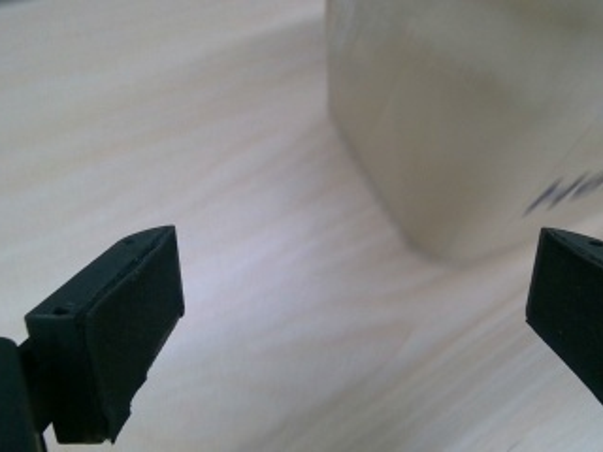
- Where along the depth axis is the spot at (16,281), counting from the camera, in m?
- Maybe 0.196 meters.
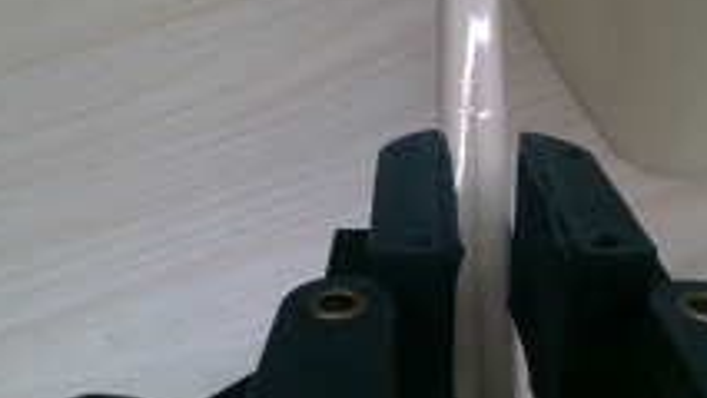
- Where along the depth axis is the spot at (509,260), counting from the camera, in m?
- Maybe 0.098 meters.
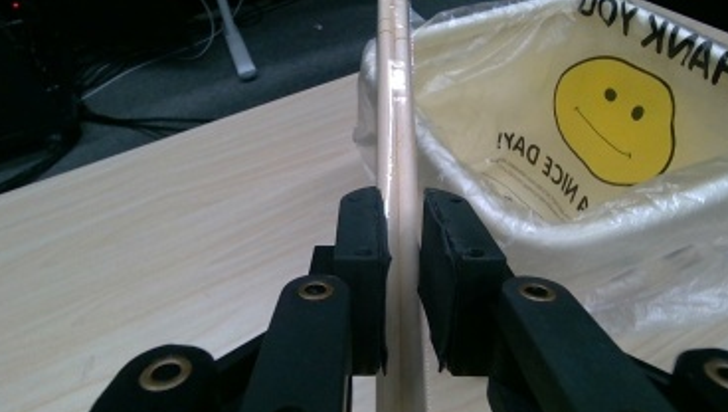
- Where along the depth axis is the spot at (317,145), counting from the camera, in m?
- Maybe 0.405 meters.
